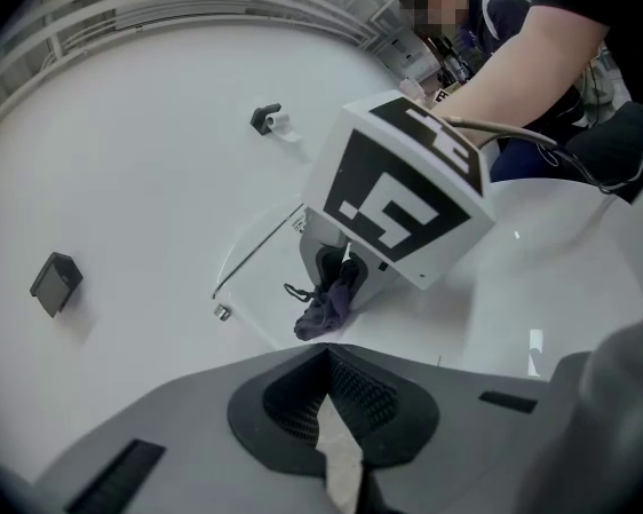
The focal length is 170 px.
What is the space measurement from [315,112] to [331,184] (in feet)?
4.16

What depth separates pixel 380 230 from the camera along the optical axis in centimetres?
10.0

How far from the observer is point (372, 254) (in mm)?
146

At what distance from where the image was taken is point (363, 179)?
85mm

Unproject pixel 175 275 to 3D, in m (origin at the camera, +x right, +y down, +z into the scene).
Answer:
(-0.495, 0.060, 0.487)

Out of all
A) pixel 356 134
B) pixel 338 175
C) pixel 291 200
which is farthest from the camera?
pixel 291 200

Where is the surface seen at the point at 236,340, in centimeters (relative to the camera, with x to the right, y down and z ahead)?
(-25.0, 24.2, 44.6)

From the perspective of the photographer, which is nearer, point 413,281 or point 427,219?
point 427,219

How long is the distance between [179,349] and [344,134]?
68.5cm

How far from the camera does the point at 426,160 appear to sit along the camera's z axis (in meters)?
0.06

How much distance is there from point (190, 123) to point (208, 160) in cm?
26.8

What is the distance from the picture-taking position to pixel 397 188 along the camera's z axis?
7.8cm

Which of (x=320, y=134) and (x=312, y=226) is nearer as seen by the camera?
(x=312, y=226)

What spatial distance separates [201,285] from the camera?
0.53 meters

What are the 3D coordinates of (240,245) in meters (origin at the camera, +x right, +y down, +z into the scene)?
(-0.173, -0.025, 0.353)

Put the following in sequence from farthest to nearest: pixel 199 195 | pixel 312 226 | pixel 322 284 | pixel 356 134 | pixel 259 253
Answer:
pixel 199 195
pixel 259 253
pixel 322 284
pixel 312 226
pixel 356 134

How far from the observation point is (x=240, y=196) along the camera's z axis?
2.149 ft

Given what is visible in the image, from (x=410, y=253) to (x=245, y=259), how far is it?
32.7 centimetres

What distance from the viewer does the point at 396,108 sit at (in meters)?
0.07

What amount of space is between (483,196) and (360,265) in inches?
4.36

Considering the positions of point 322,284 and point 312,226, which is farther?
point 322,284

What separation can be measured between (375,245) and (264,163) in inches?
32.09

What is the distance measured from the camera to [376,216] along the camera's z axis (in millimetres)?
96
